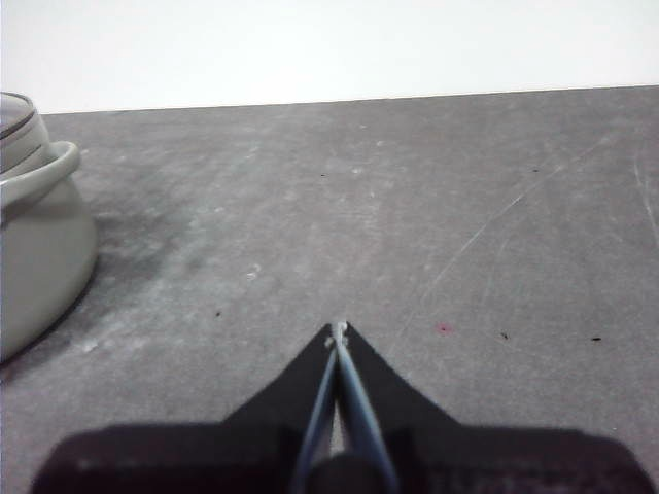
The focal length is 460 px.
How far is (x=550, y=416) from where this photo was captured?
0.788 feet

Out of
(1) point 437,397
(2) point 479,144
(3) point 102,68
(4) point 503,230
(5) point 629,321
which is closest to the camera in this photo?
(1) point 437,397

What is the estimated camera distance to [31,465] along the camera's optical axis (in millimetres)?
245

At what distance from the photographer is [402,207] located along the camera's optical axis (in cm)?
43.9

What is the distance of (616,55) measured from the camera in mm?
653

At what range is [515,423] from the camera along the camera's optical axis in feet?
0.783

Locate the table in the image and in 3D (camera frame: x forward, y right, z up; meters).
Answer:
(412, 205), at (0.441, 0.071, 0.038)

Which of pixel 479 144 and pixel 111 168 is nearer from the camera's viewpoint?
pixel 479 144

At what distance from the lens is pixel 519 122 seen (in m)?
0.592

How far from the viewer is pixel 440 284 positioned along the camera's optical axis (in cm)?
33.8

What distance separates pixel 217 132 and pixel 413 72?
310mm

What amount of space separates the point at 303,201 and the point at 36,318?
0.825 feet

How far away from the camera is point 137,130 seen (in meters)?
0.726

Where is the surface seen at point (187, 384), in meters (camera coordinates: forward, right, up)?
(0.283, -0.091, -0.084)

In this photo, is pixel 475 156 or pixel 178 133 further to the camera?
pixel 178 133

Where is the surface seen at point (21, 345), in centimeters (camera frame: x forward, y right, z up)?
(30.2, -20.5, -6.5)

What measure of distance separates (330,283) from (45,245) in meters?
0.192

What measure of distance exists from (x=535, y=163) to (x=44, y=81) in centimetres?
82.0
